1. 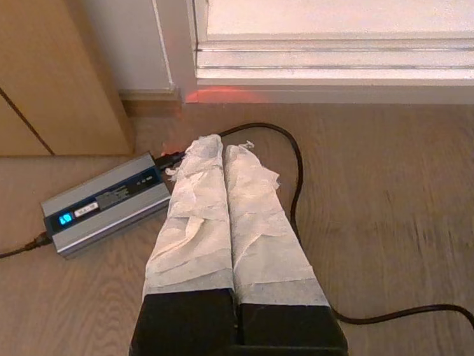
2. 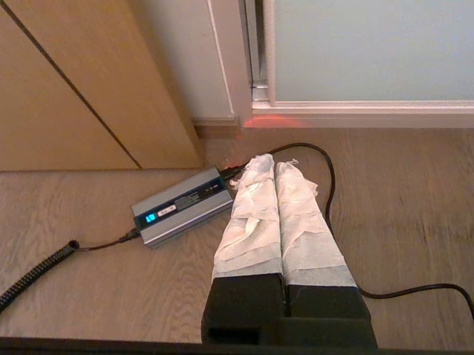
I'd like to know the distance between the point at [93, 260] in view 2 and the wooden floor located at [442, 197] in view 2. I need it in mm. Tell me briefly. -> Around 847mm, point to point.
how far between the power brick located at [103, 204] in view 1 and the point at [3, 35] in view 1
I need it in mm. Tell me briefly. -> It comes to 336mm.
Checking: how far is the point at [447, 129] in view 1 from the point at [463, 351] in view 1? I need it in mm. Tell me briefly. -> Looks like 406mm.
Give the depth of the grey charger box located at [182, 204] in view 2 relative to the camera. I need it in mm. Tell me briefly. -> About 752mm.
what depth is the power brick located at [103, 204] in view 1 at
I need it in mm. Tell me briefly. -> Estimated at 725mm.
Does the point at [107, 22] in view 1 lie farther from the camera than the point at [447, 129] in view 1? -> no
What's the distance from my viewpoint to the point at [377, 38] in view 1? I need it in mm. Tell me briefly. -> Looks like 853mm.
